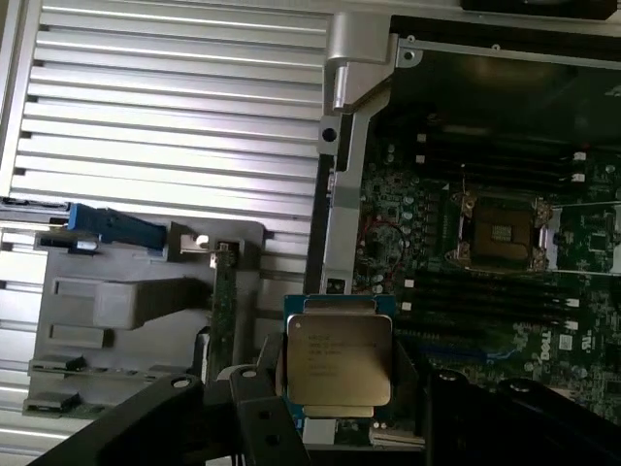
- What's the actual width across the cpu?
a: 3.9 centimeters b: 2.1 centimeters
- a
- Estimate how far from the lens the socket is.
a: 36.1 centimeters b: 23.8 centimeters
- a
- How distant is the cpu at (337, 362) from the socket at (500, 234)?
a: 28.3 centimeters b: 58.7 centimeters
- a
